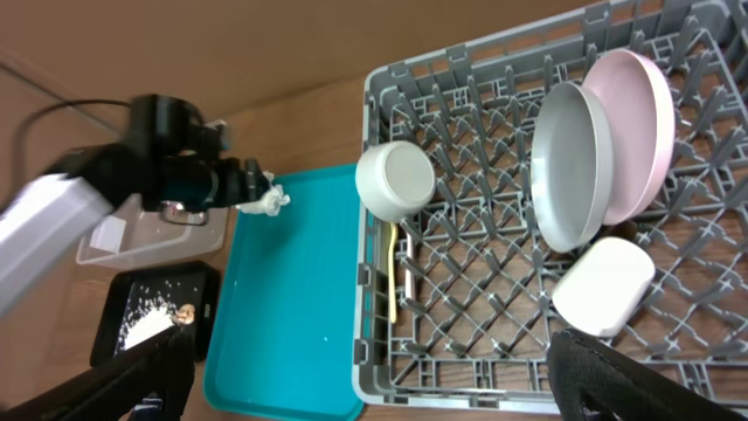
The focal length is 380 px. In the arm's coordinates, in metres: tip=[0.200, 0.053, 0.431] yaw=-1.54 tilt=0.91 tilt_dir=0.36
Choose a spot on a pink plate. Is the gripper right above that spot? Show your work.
Pink plate: pixel (627, 82)
Where the gripper would land: (510, 368)
Gap right in the picture ≈ 0.163 m
Gap up in the picture ≈ 0.272 m
Picture right, in the arm's axes = (cos(yaw), sin(yaw)) = (cos(-1.54), sin(-1.54)) = (0.031, -1.000)
Picture up, in the arm's axes = (-sin(yaw), cos(yaw)) = (1.000, 0.031)
Move = gap right × picture right + gap up × picture up = 0.163 × (0.031, -1.000) + 0.272 × (1.000, 0.031) = (0.277, -0.155) m
New position = tip + move = (0.200, 0.053) + (0.277, -0.155) = (0.477, -0.102) m
Distance to move = √(0.277² + (-0.155)²) = 0.317 m
Lined up (within 0.02 m)? 0.317 ≥ 0.02, so no
